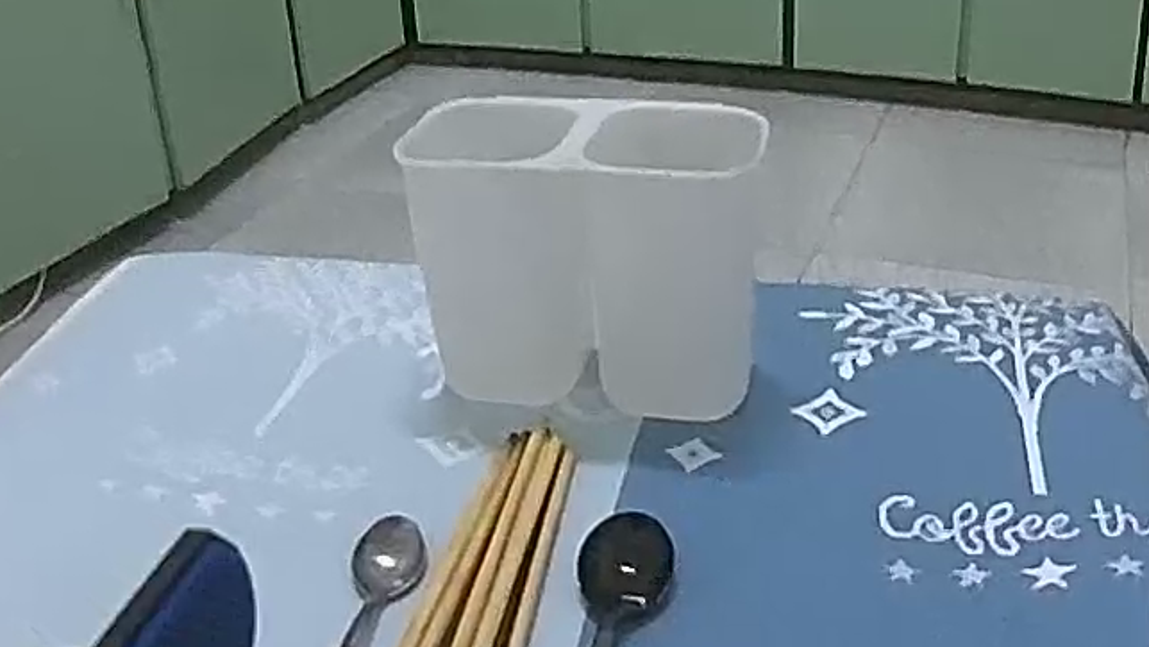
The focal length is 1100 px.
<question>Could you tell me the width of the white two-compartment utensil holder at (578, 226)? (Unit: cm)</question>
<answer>Probably around 14.2 cm.</answer>
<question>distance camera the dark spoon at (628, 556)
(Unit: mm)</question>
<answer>The camera is 385 mm from the dark spoon at (628, 556).</answer>
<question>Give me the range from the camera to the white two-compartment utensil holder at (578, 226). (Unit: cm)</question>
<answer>Looks like 44.2 cm.</answer>
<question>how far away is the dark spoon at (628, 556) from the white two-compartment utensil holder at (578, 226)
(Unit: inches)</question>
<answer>5.3 in or so.</answer>
